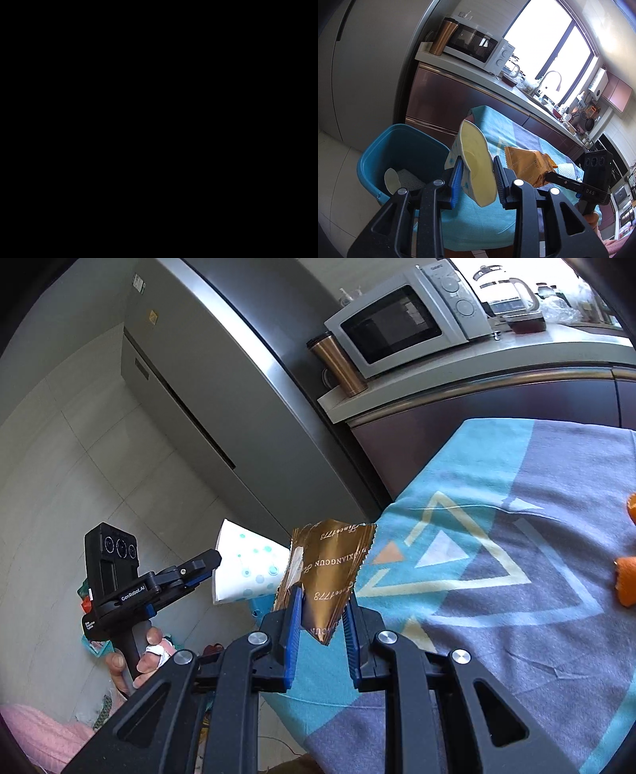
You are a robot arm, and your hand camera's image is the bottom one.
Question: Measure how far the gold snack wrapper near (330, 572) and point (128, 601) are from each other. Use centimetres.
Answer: Around 17.9 centimeters

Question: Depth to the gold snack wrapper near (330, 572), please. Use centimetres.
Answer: Around 11.2 centimeters

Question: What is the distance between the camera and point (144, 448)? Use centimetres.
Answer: Around 106.2 centimeters

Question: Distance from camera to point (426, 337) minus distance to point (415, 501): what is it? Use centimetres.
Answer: Around 18.9 centimeters

